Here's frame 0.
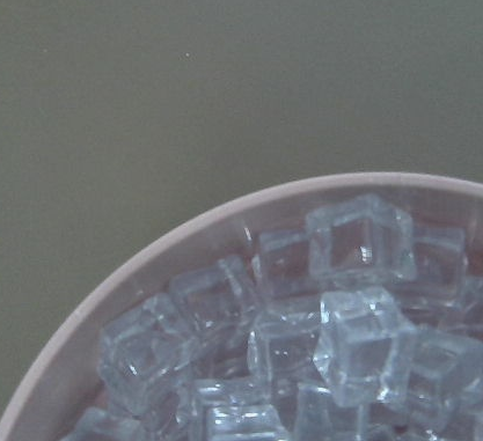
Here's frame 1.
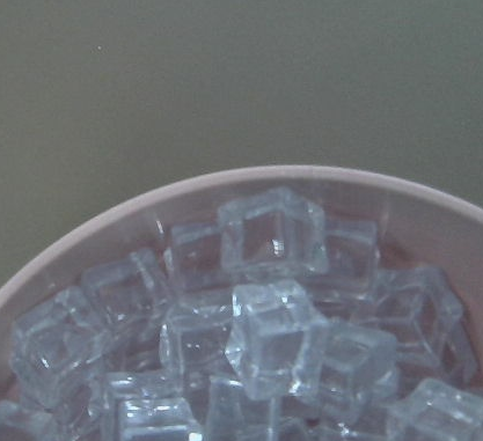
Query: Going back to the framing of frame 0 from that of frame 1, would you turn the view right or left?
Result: Left.
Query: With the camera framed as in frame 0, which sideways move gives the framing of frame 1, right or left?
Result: Right.
